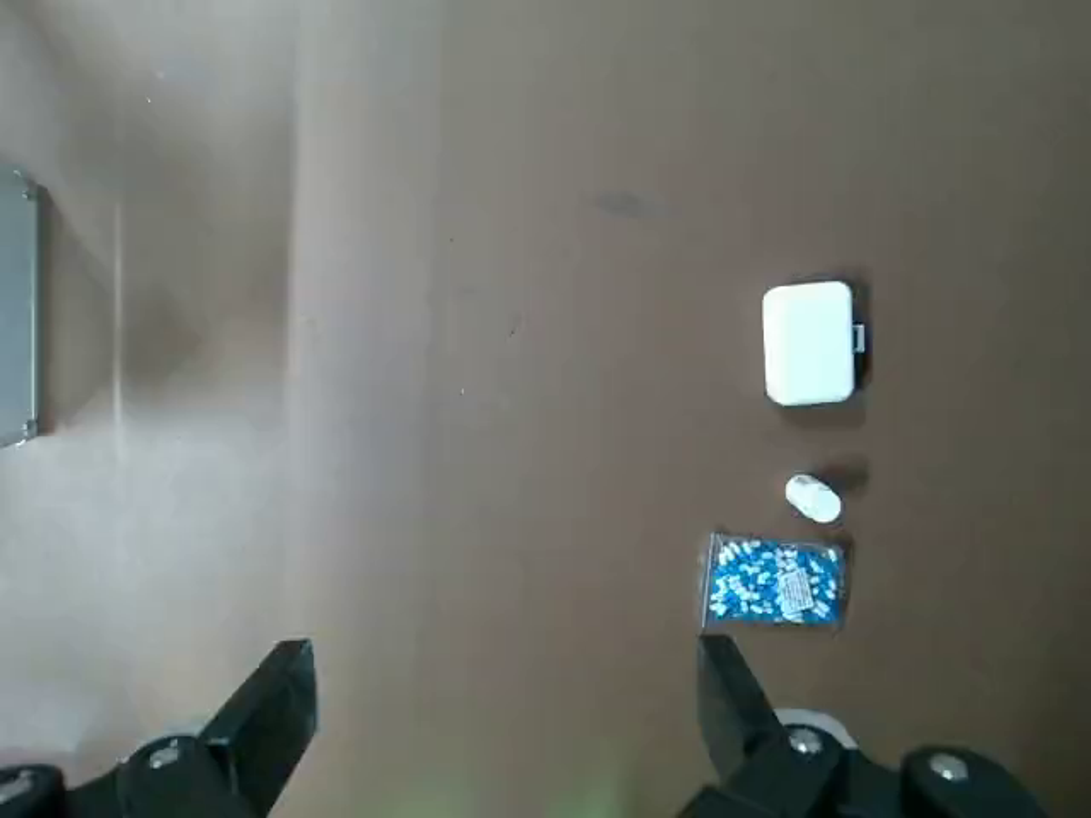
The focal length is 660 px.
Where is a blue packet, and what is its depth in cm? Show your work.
Position in the image: (762, 580)
Opposite edges: (708, 579), (844, 579)
Size in the image = 844 - 708 = 136 px
Physical size ≈ 13.5 cm
Depth = focal length × physical size / size in the image = 660 × 13.5 / 136 = 65.5 cm
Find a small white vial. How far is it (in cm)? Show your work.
Position in the image: (808, 495)
Opposite edges: (788, 480), (838, 517)
Size in the image = √((838 - 788)² + (517 - 480)²) = 62 px
Physical size ≈ 5.8 cm
Depth = focal length × physical size / size in the image = 660 × 5.8 / 62 = 61.7 cm
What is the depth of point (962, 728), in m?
0.679
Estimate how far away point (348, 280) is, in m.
0.616
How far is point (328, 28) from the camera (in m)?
0.584
